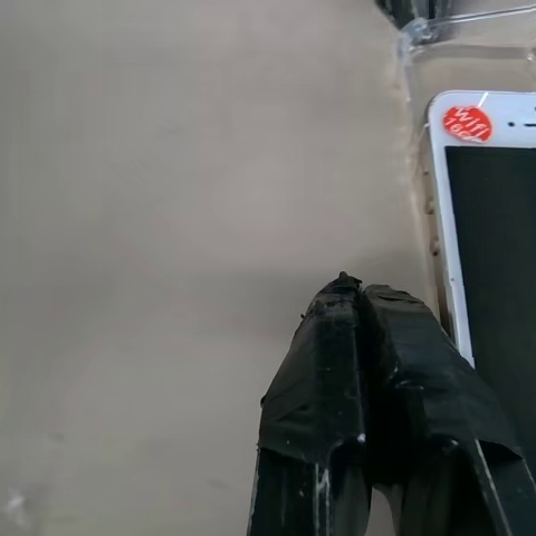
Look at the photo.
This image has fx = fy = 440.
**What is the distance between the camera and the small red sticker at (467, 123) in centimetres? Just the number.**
10.3

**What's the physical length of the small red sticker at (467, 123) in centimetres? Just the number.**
1.2

